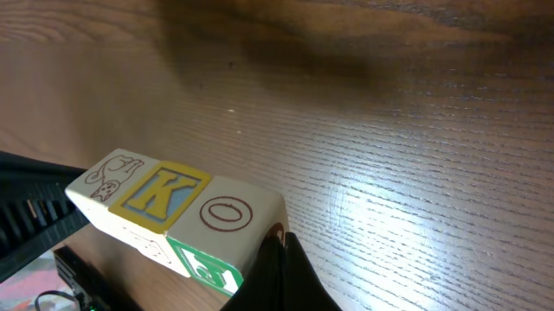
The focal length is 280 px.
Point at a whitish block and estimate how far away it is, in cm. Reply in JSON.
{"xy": [216, 234], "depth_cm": 9.0}
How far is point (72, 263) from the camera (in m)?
0.504
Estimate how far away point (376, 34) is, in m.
0.148
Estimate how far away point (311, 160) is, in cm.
18.7
